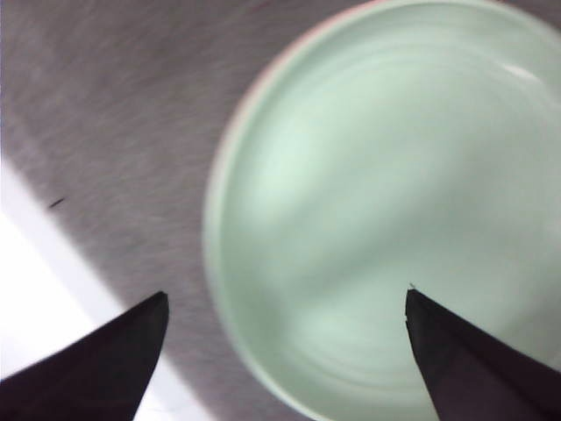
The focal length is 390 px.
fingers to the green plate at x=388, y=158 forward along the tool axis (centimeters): 9.6
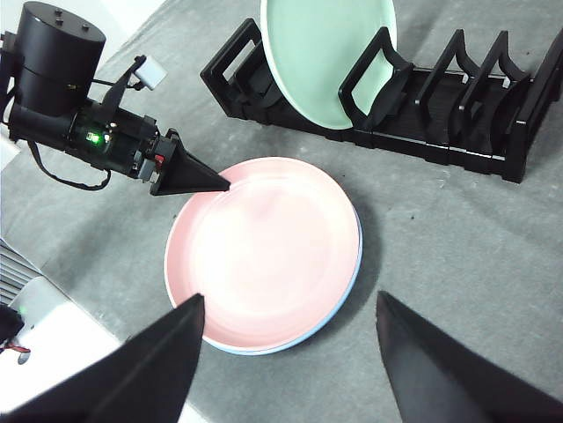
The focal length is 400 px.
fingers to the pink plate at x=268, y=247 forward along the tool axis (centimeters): 27.8
